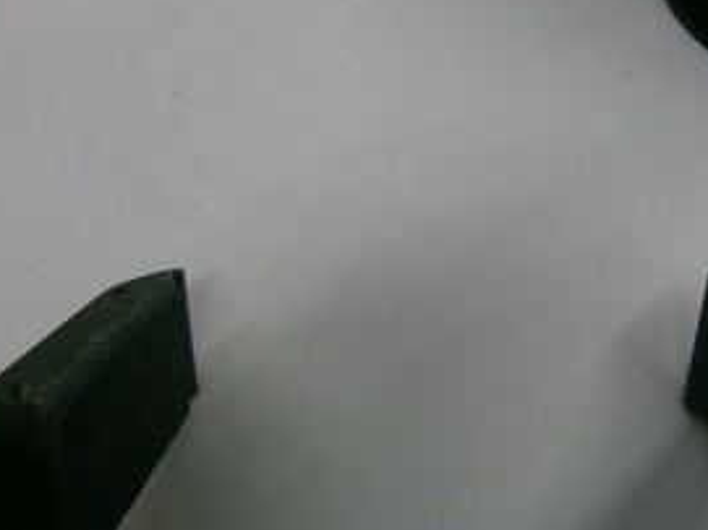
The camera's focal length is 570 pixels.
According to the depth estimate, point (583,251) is 11 cm from the camera.
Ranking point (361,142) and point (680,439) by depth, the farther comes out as point (361,142).
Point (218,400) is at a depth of 11 cm.
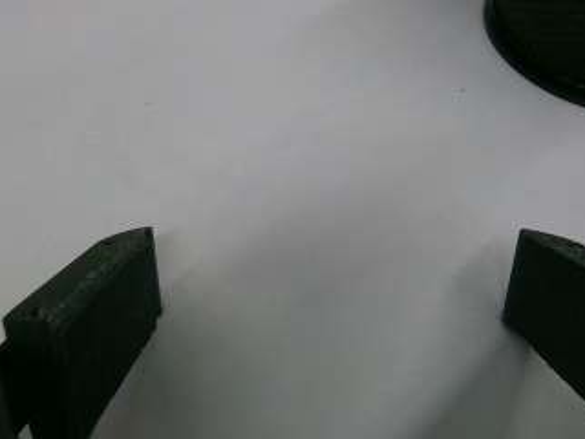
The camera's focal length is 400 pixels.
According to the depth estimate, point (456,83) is 14 cm from the camera.
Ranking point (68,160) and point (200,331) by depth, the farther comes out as point (68,160).
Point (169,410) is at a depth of 9 cm.
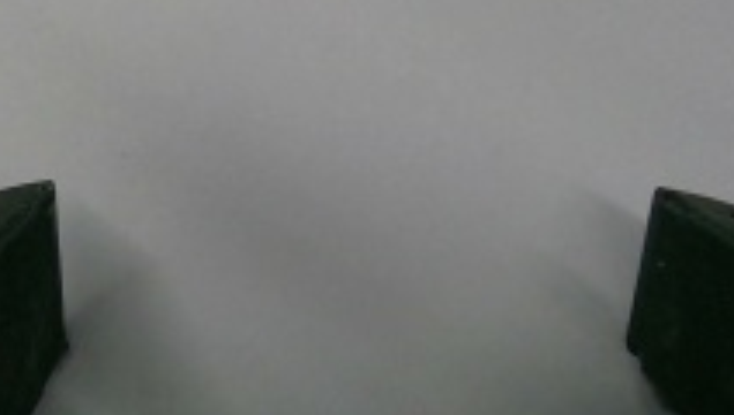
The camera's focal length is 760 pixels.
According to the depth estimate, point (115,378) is 10 cm from the camera.
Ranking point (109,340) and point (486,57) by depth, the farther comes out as point (486,57).
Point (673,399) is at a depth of 9 cm.
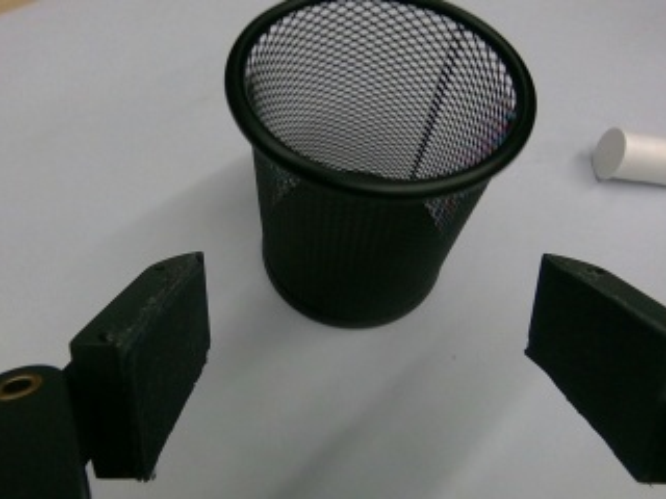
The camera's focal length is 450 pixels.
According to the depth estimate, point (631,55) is 31 cm from the camera.
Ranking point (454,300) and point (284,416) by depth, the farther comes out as point (454,300).
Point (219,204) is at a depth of 23 cm.
